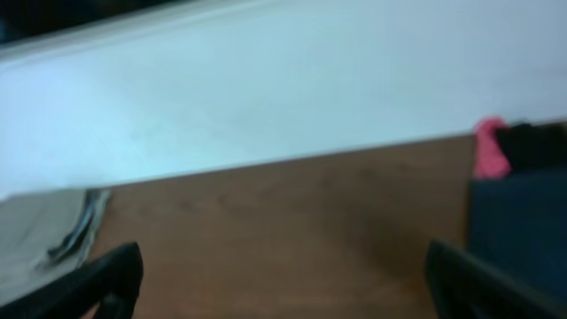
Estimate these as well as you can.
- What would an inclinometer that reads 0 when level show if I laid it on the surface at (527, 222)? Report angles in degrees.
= 8
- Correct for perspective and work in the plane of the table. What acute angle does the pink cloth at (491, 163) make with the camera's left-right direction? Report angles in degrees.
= 65
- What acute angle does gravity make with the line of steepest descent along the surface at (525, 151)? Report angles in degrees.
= 81
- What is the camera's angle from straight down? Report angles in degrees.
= 48
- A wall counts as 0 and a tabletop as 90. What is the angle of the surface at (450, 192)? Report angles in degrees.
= 90
